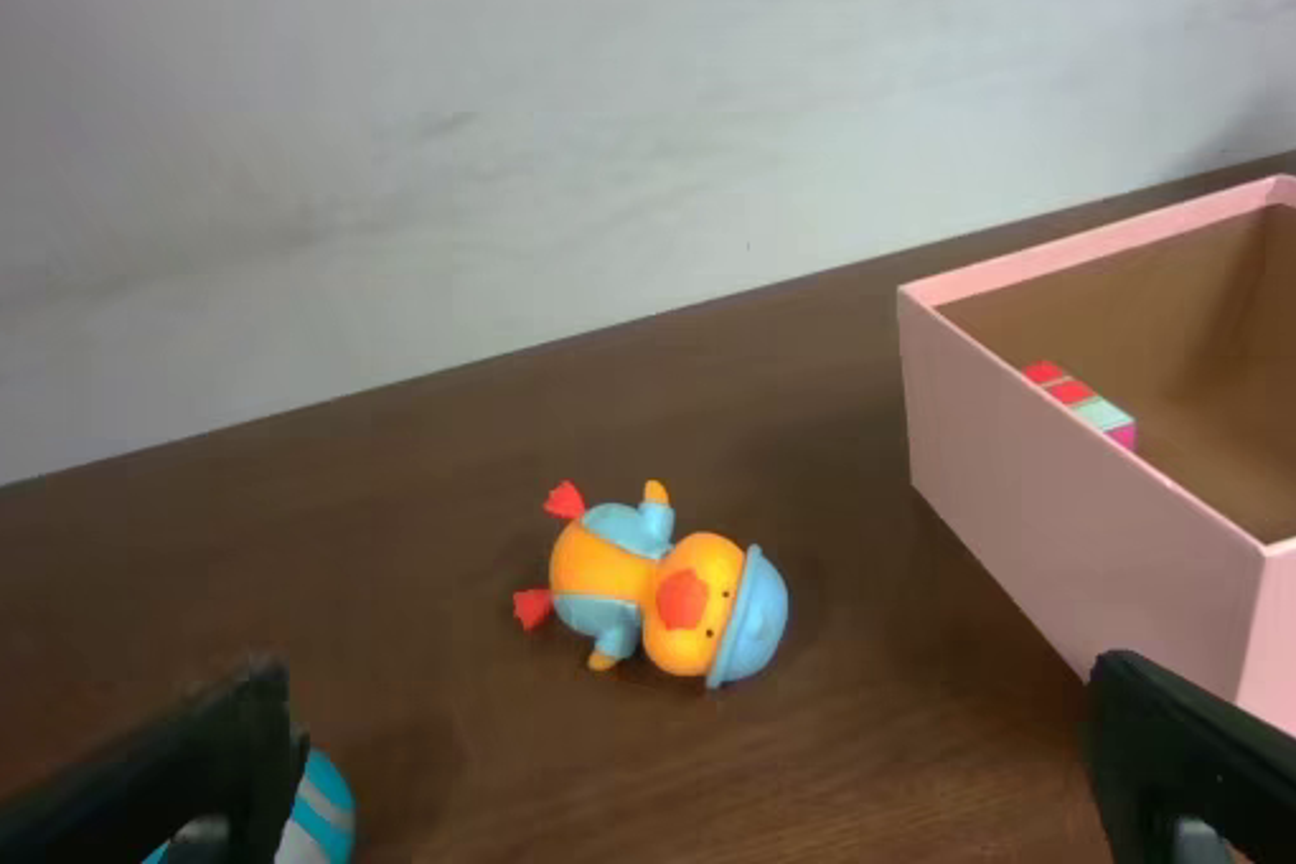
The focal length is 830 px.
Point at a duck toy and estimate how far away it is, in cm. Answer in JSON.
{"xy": [682, 598], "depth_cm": 29.1}
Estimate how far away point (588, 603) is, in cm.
31.4
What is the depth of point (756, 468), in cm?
42.9
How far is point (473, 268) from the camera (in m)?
0.59
